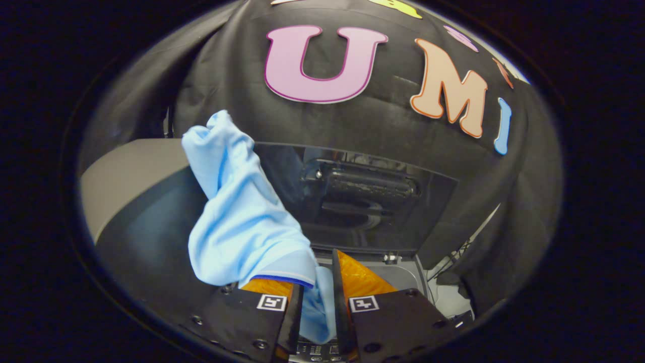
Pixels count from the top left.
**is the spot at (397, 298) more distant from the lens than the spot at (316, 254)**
no

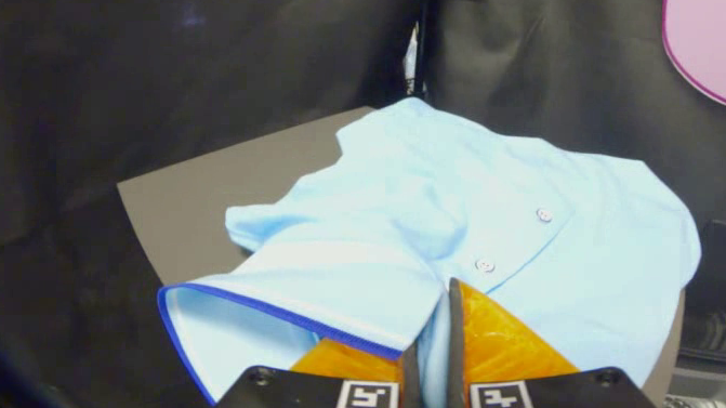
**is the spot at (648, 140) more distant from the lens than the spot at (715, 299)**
yes

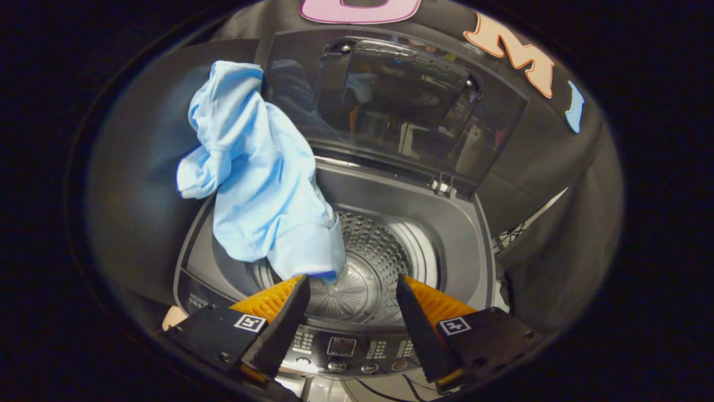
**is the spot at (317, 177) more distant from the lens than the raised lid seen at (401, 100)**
yes

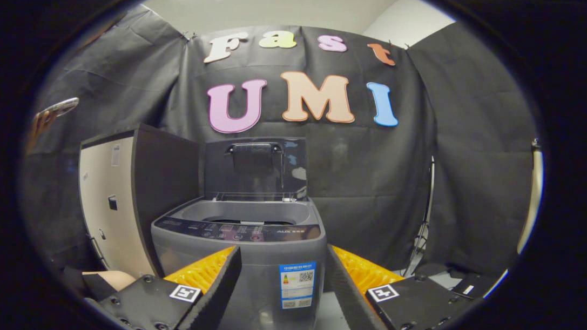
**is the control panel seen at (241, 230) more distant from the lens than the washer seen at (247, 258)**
yes

